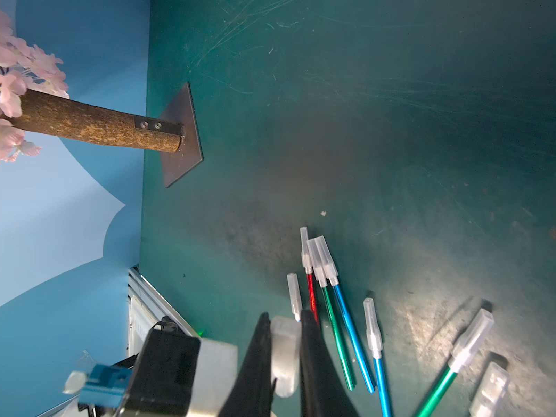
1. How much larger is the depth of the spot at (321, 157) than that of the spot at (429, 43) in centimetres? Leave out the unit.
6.8
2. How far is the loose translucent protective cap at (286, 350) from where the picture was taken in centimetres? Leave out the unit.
8.8
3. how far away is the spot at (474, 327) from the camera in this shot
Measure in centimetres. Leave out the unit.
17.2
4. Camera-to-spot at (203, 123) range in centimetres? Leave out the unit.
38.5
